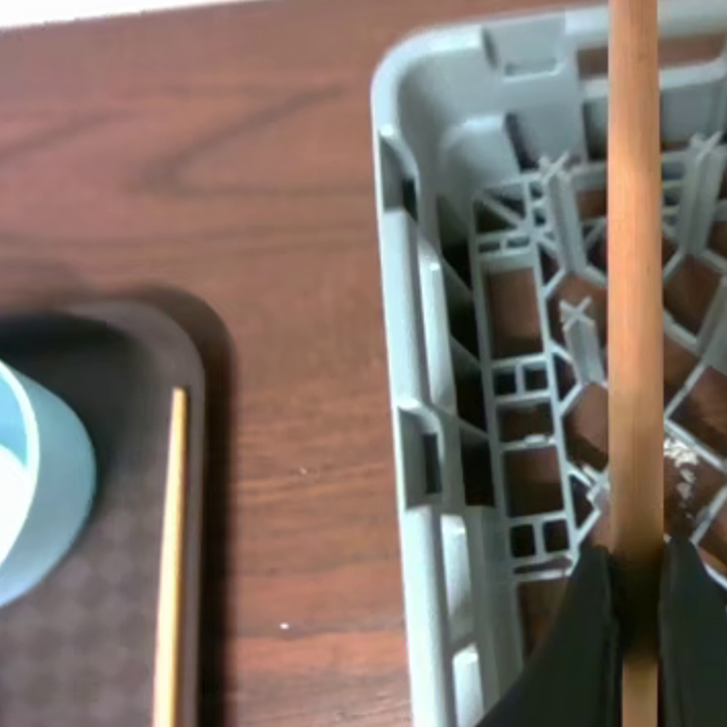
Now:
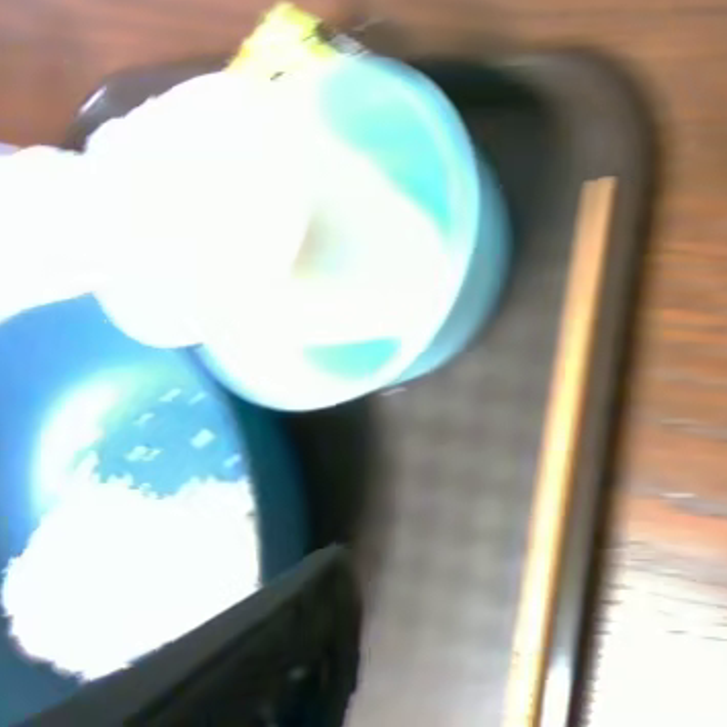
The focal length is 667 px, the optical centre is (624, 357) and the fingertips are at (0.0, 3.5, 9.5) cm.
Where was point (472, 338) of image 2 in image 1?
[68, 549]
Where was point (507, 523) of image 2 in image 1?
[125, 709]
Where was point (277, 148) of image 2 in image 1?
out of view
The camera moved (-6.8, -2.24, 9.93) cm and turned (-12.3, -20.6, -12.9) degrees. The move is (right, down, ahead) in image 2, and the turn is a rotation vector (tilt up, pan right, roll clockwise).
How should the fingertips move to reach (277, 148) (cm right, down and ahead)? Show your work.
Match in image 1: out of view, so can't triangulate
Depth by eye ≈ 17.5 cm
Right of the camera = (x - centre x) * depth / focal length = (277 - 624) * 17.5 / 667 = -9.1 cm
Down from the camera = (y - centre y) * depth / focal length = (148 - 357) * 17.5 / 667 = -5.5 cm
Offset = (right, down, depth) - fingertips = (-9.1, -5.5, 17.5) - (0.0, 3.5, 9.5) = (-9.1, -9.0, 8.0) cm
If I closed now, would that point be between the fingertips? no
